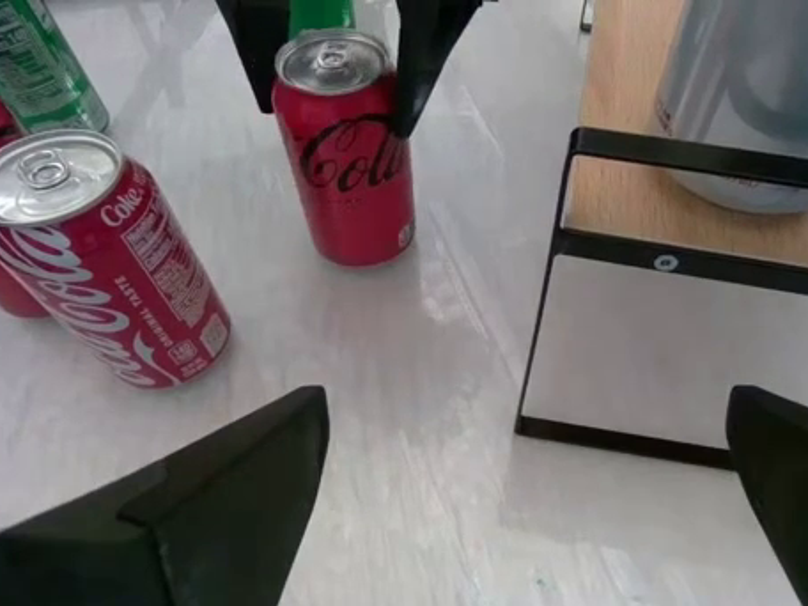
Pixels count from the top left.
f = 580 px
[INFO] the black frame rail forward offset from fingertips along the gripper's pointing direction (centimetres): 6.5
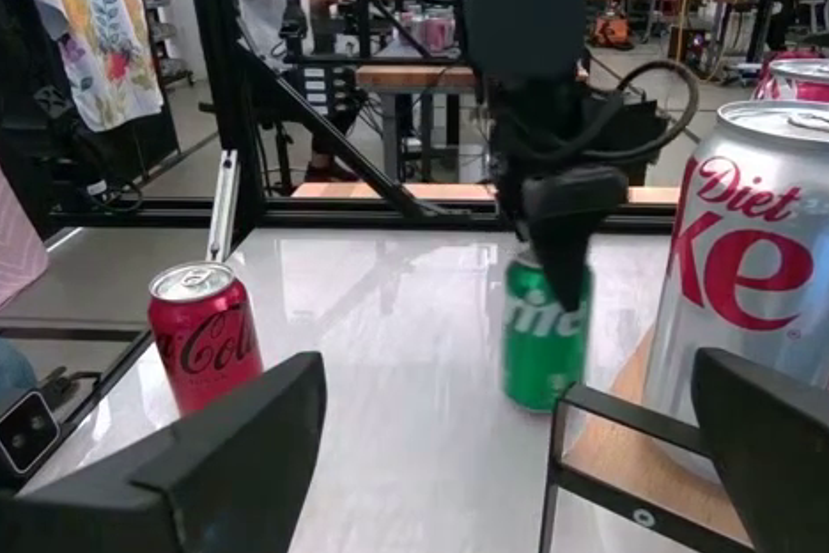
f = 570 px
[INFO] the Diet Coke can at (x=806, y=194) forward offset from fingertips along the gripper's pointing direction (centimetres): 5.0
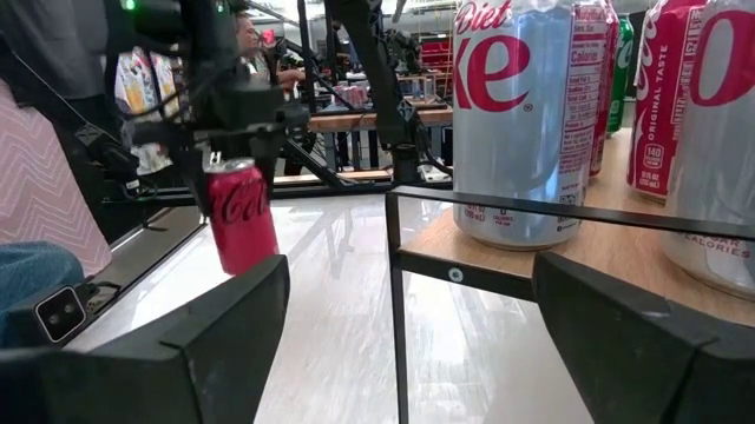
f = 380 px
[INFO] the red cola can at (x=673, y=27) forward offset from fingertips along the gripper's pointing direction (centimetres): 13.3
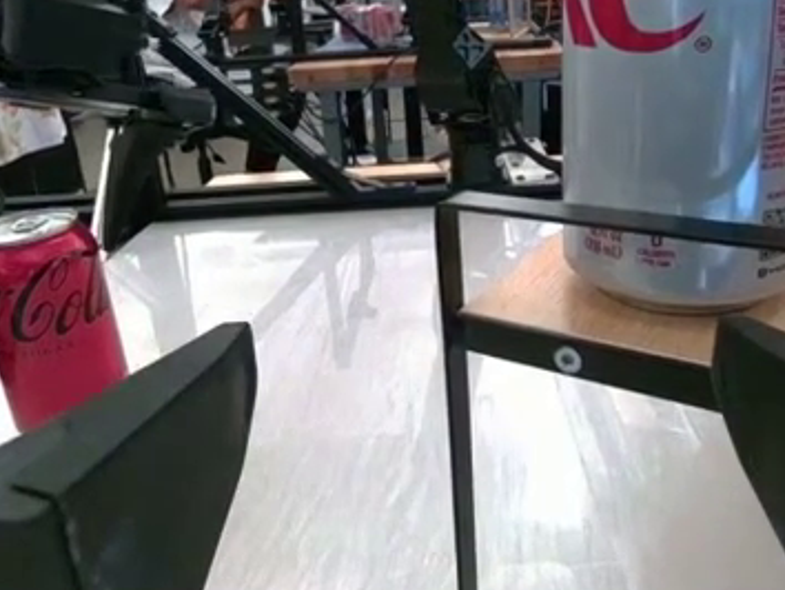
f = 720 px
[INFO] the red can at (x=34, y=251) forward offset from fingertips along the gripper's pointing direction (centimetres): 25.4
